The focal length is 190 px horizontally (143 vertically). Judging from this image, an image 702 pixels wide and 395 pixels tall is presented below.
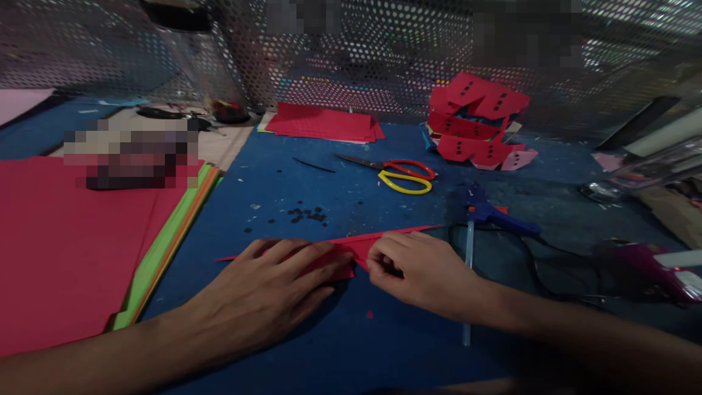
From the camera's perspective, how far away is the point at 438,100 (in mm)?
368

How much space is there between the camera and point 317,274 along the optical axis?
190mm

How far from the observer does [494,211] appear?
28.2 centimetres

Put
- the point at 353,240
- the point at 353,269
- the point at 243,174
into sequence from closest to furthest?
the point at 353,269
the point at 353,240
the point at 243,174

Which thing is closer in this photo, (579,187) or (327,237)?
(327,237)

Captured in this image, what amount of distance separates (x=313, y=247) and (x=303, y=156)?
24.1cm

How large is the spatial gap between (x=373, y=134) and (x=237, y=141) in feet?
0.914

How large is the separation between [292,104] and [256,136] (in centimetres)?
14.5

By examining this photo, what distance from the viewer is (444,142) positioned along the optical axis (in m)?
0.357

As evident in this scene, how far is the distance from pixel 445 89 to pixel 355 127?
19.7cm

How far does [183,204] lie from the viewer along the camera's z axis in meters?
0.271

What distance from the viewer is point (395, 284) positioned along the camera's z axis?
18.6cm

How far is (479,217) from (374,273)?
0.645 ft

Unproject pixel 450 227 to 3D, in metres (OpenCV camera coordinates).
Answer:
(0.152, 0.061, 0.279)

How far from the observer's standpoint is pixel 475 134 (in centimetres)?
36.7

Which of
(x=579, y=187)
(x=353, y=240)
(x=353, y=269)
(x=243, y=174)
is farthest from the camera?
(x=579, y=187)

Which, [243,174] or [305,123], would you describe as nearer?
[243,174]

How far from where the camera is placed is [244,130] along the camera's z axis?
1.338ft

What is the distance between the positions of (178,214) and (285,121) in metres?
0.310

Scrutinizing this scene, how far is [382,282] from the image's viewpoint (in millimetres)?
190

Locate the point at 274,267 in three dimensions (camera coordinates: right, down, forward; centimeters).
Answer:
(-6.9, 8.5, 17.8)

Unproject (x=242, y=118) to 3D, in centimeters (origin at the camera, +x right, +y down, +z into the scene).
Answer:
(-22.4, -21.8, 41.9)
